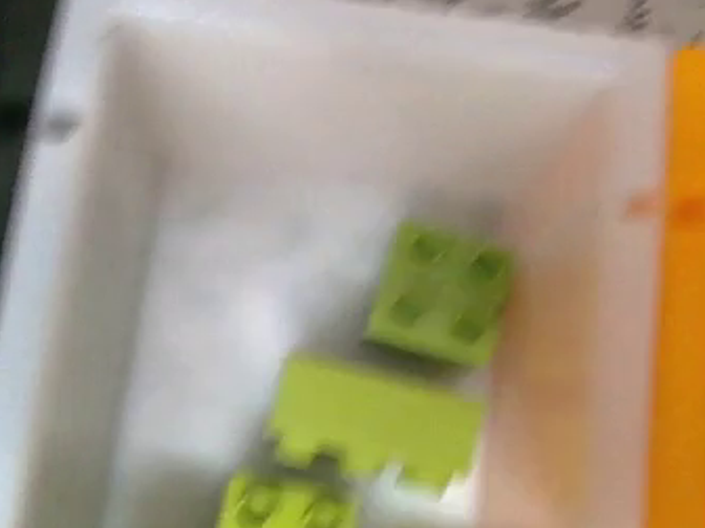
As far as I can tell, the white bin located at (x=131, y=183) is 192 millimeters from the camera.
Of the two, point (x=307, y=120) and point (x=651, y=91), the farther is point (x=307, y=120).
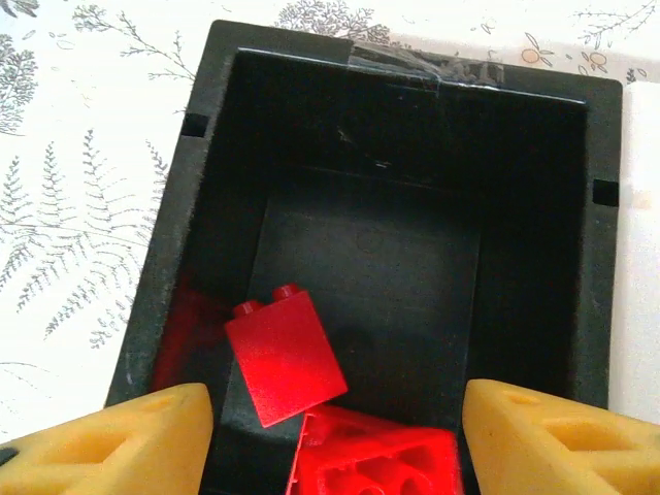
As far as I can tell, the red brick located at (x=287, y=356) is 139 millimeters from the camera.
Of the two, point (x=314, y=54) and point (x=391, y=201), the farther is point (x=391, y=201).
